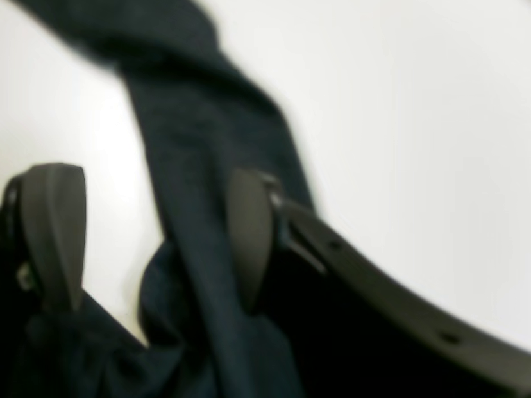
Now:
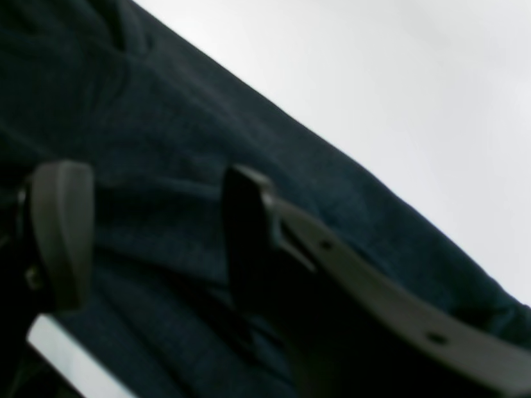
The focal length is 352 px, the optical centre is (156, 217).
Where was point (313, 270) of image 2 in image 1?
on the gripper
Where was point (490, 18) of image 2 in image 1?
[408, 233]
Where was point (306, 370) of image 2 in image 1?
on the gripper
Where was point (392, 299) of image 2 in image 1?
on the gripper
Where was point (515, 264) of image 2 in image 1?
out of view
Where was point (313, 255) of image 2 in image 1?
on the gripper
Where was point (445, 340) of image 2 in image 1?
on the gripper
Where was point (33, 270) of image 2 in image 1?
on the gripper
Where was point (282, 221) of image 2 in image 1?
on the gripper
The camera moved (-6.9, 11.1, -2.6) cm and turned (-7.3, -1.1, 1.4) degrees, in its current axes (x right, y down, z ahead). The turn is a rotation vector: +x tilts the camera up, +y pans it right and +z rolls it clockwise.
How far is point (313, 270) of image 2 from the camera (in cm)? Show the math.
In image 1: it moves with the camera, so can't triangulate
Estimated depth ≈ 7.2 cm
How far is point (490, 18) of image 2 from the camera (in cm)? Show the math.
In image 1: (408, 233)
Lens distortion: too large to triangulate
Estimated depth ≈ 22.8 cm
